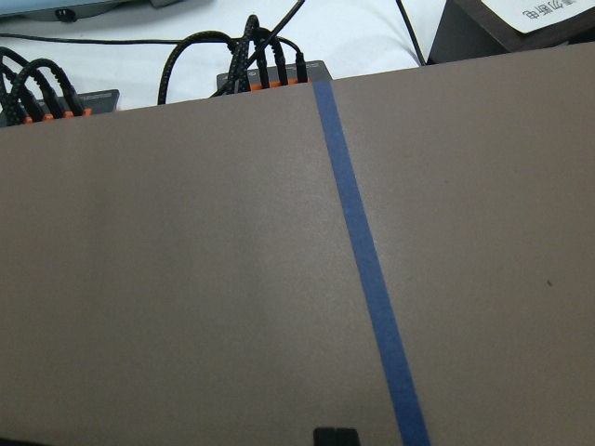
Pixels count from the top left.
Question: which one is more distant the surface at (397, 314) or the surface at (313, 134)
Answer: The surface at (313, 134).

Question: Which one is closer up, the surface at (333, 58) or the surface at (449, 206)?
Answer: The surface at (449, 206).

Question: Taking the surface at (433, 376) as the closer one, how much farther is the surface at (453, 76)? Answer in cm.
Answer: ~7.8cm.

